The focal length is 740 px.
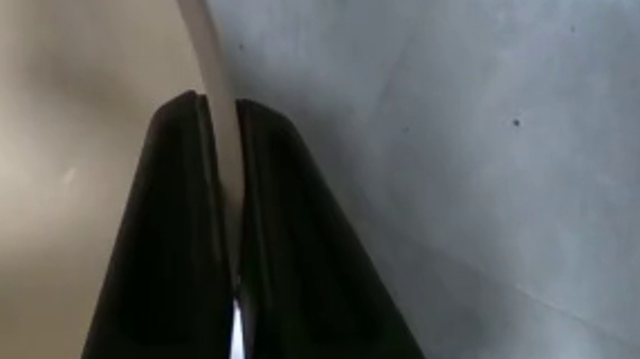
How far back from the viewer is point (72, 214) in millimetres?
162

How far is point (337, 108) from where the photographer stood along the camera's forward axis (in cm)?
69.1

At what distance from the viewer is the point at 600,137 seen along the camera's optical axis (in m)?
0.693

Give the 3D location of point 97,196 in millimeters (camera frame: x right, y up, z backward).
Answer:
(-50, -4, -160)

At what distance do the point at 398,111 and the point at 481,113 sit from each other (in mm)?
71

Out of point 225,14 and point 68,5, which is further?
point 225,14

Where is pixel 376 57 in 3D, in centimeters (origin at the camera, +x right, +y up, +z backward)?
(4.8, 11.2, -68.7)

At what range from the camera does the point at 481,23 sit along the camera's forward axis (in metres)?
0.684

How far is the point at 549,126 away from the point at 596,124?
0.038 metres

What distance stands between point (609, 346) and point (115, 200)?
63.6 cm

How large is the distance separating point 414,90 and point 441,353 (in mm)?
239

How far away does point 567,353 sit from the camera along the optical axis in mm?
709

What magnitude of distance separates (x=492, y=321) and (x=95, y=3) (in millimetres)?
617

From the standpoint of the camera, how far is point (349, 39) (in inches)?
26.96

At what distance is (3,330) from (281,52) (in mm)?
552

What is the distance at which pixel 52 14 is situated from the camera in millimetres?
151

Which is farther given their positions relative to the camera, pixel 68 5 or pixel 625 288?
pixel 625 288

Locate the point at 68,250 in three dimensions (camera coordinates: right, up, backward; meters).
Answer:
(-0.057, -0.016, -0.160)

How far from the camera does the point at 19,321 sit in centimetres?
15.6

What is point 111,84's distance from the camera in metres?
0.152
